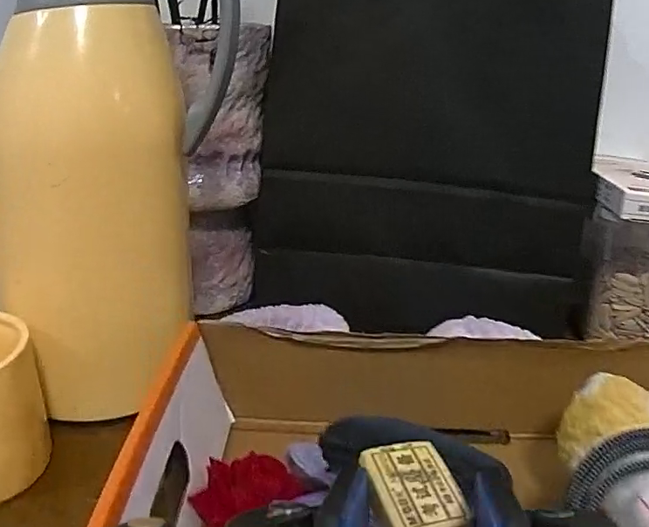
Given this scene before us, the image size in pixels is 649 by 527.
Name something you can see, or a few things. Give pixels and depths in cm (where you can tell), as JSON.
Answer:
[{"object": "black paper bag", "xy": [439, 136], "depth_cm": 47.3}, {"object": "open orange cardboard box", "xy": [142, 424], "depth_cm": 26.0}, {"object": "striped band", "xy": [631, 441]}, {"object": "tall yellow thermos", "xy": [85, 223], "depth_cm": 35.0}, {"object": "red flower", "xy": [238, 482], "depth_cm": 28.6}]

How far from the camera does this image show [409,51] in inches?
18.05

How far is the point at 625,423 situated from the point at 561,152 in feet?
0.785

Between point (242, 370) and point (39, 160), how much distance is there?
167mm

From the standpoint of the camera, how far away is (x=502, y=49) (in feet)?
1.455

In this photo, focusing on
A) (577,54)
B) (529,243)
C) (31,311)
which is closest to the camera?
(31,311)

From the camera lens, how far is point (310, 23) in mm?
462

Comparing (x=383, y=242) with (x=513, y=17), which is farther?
(x=383, y=242)

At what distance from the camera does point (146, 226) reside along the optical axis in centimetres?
37.2

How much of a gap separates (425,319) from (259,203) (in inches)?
6.31

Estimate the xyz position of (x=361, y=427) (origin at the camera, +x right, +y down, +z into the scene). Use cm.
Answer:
(1.2, 5.6, 21.7)

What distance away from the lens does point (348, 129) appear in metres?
0.482

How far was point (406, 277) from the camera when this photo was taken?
1.654 feet

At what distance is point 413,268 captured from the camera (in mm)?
501

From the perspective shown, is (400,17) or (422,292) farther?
(422,292)

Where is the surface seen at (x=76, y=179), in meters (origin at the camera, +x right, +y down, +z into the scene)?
(-0.139, -0.048, 0.341)

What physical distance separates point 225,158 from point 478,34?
210 millimetres

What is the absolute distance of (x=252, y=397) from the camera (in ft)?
1.233
